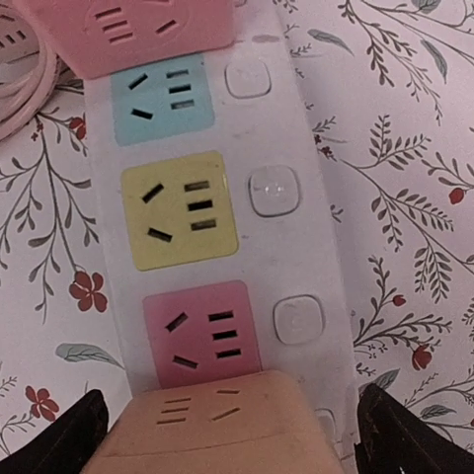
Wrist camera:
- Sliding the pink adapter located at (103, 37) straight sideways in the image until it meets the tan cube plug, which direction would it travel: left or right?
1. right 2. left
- 1
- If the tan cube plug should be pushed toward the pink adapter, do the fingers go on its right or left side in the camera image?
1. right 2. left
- 1
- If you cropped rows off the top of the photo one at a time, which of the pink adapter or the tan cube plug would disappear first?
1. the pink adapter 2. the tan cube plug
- 1
